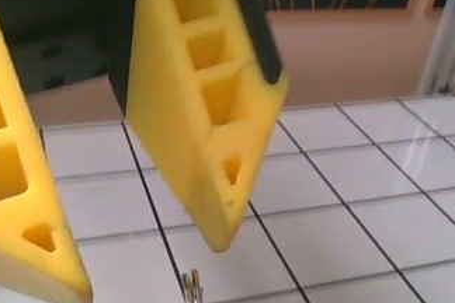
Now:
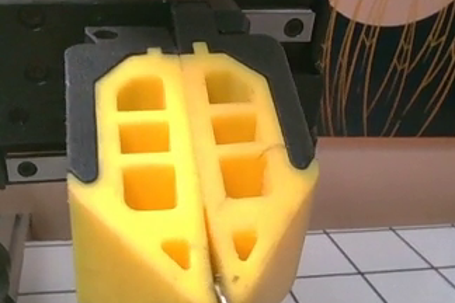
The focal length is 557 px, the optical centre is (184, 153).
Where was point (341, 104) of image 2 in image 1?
out of view
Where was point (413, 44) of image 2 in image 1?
out of view
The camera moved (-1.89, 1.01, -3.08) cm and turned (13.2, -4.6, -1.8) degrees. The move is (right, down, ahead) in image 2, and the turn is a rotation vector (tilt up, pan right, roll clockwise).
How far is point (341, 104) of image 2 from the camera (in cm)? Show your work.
Same point in image 1: out of view, so can't triangulate
Depth by eye ≈ 78.8 cm
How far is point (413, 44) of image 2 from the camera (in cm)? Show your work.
Same point in image 1: out of view, so can't triangulate
Depth by eye ≈ 77.8 cm
